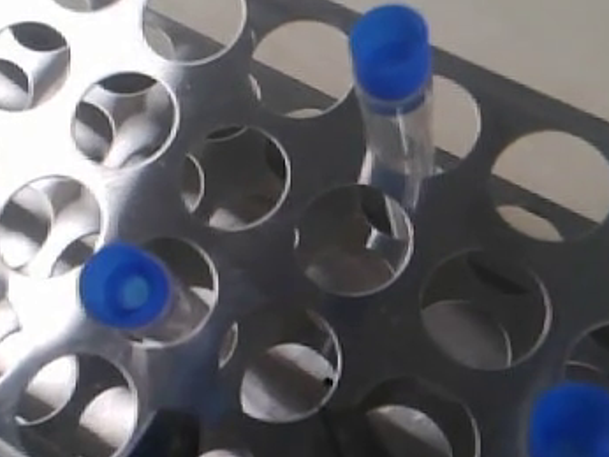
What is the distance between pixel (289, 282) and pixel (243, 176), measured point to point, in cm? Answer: Approx. 2.5 centimeters.
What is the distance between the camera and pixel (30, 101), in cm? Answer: Approx. 17.8 centimeters.
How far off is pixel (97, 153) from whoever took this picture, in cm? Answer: Approx. 17.5 centimeters.
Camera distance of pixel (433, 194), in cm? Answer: Approx. 16.2 centimeters.
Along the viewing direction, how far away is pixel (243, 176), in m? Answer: Approx. 0.171 meters.
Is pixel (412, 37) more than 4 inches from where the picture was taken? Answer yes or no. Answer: Yes.
